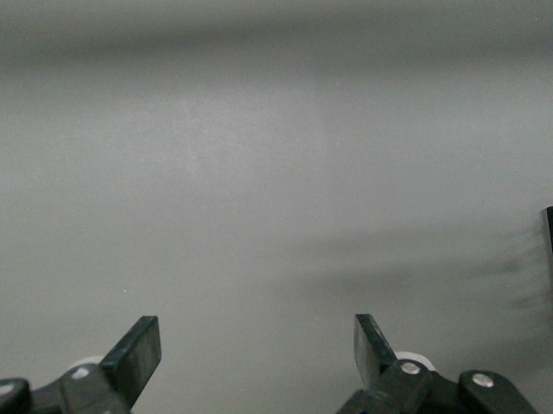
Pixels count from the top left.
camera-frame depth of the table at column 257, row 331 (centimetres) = 56.4
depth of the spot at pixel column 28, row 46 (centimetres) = 51.6
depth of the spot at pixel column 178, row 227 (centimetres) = 54.6
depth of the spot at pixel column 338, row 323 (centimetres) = 56.2
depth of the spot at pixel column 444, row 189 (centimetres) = 53.8
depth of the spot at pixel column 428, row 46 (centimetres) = 51.4
